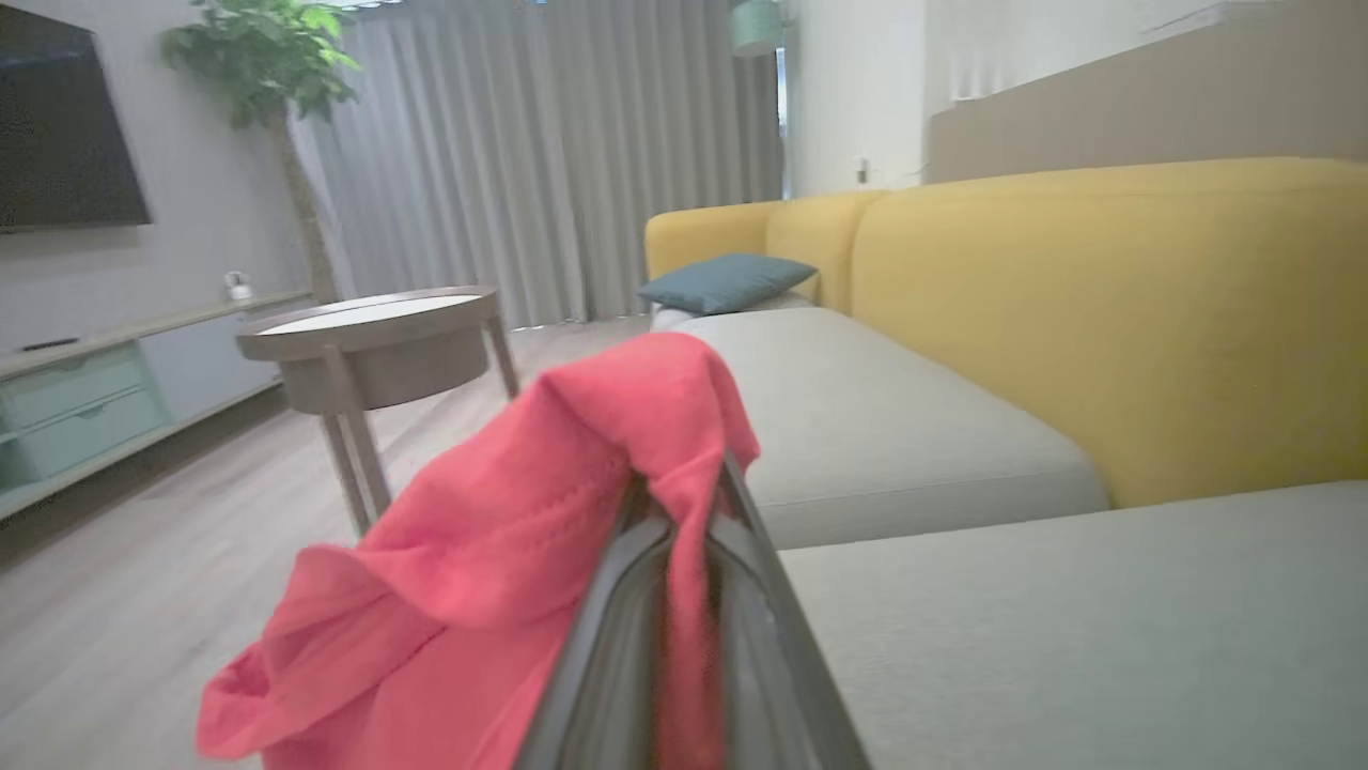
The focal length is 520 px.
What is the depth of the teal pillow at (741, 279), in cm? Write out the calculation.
True size ~ 51.4 cm
Edge pixels: (660, 304), (797, 262)
Apparent size = sqrt((797 - 660)**2 + (304 - 262)**2) = 143 px
Depth = focal length * true size / apparent size = 520 * 51.4 / 143 = 186.9 cm
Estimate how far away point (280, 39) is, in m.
2.447
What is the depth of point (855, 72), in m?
2.194
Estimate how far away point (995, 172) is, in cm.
132.2
